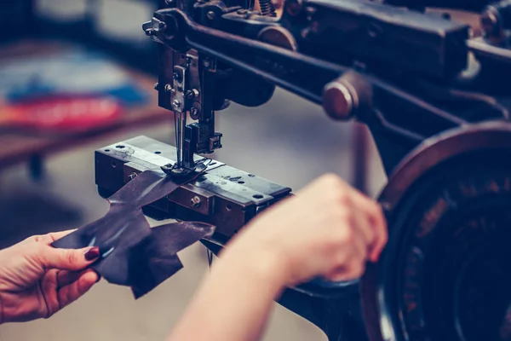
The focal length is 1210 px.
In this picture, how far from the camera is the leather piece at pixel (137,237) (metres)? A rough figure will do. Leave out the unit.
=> 1.37
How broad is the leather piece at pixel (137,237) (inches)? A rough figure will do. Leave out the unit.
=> 4
